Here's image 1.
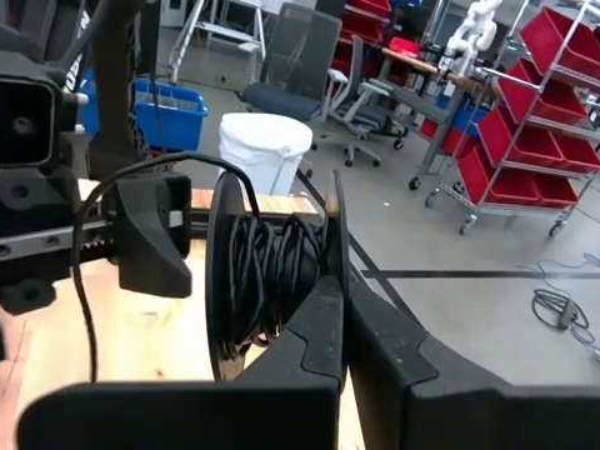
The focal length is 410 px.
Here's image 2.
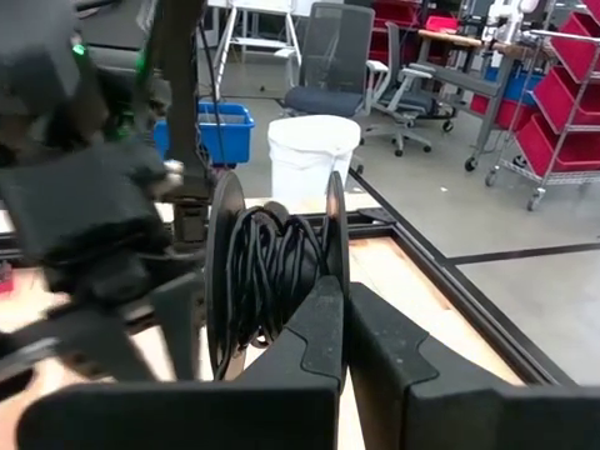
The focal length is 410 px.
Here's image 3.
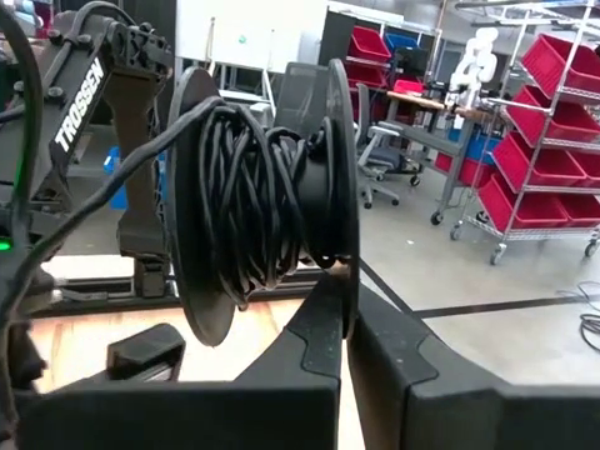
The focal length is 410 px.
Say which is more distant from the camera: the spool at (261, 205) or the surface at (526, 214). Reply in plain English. The farther one is the surface at (526, 214).
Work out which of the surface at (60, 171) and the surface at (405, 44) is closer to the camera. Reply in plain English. The surface at (60, 171).
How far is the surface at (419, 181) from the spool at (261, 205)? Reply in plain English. Just about 474 cm.
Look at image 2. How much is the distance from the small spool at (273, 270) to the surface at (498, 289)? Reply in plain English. I'd say 210 cm.
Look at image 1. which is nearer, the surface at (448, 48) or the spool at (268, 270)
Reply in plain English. Pretty sure it's the spool at (268, 270).
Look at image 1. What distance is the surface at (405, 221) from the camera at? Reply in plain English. Maybe 289 cm.
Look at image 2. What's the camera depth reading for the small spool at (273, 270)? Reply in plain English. It's 12 cm away.
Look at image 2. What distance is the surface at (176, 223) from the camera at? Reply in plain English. I'd estimate 63 cm.
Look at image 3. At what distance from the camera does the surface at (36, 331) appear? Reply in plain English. 56 cm or so.
